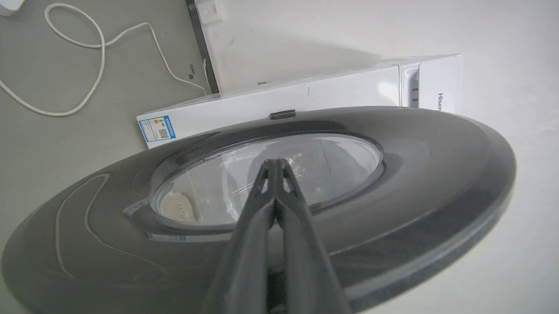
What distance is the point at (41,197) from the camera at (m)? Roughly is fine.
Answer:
0.42 meters, roughly.
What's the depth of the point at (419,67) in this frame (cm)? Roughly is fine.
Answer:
Close to 43 centimeters.
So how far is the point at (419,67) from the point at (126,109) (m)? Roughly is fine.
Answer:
I'd say 0.77 meters.
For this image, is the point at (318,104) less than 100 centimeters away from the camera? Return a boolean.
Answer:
True
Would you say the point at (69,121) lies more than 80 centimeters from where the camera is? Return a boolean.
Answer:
False
